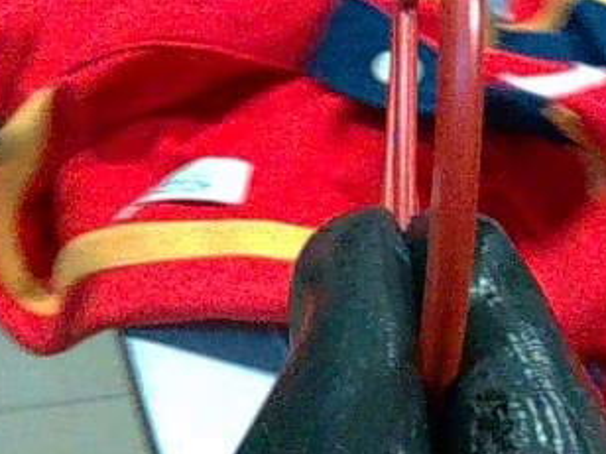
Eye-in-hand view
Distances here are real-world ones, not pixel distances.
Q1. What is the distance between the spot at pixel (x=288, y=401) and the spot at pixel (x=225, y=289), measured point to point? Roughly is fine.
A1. 18 centimeters

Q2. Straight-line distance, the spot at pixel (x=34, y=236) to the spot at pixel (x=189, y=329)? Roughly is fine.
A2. 11 centimeters

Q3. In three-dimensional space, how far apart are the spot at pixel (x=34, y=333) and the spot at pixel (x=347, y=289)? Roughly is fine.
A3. 24 centimeters

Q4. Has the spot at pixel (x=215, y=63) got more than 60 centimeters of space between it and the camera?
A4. no

